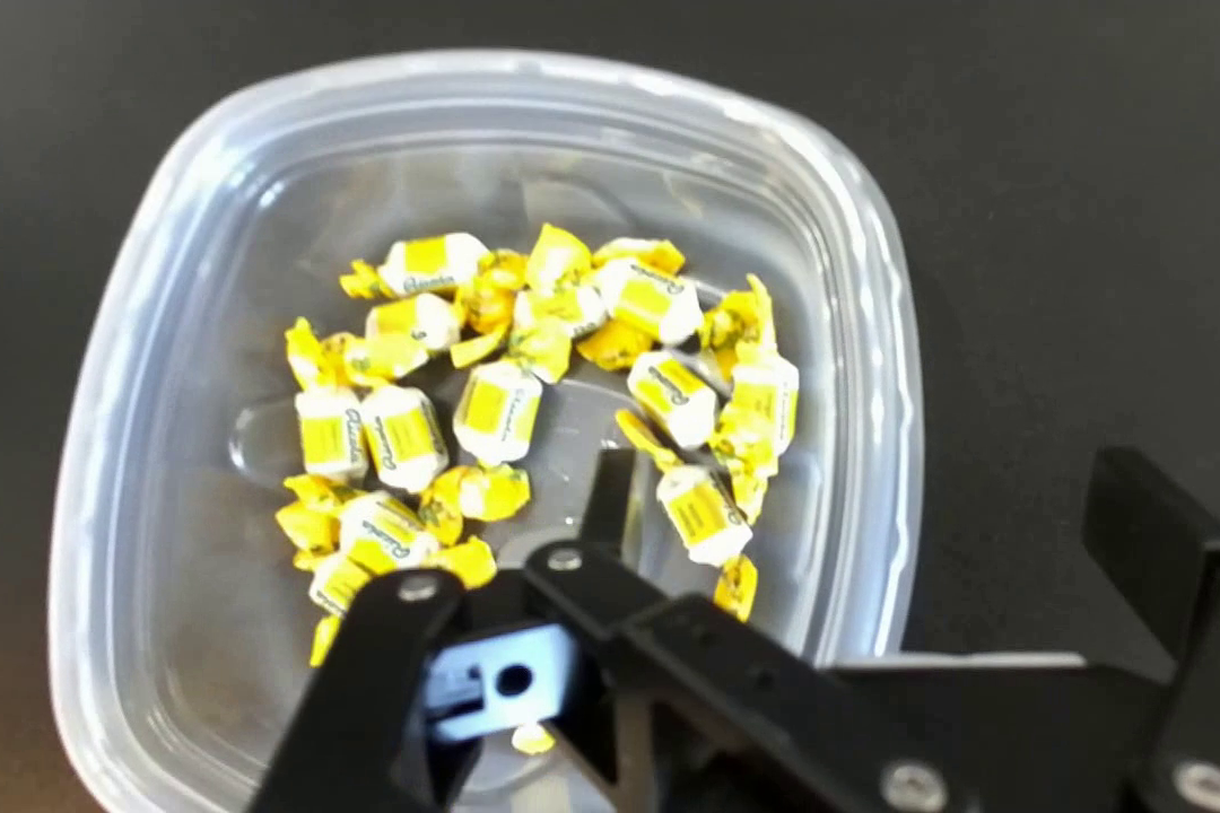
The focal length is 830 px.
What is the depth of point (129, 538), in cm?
17.6
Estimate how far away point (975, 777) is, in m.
0.078
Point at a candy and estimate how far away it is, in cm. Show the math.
Location: (670, 391)
Edge pixels: (637, 360), (710, 432)
Size in pixels = √((710 − 637)² + (432 − 360)²) = 103 px
Actual size ≈ 2.5 cm
Distance = focal length × actual size ÷ size in pixels = 830 × 2.5 ÷ 103 = 20.1 cm
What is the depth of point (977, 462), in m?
0.195
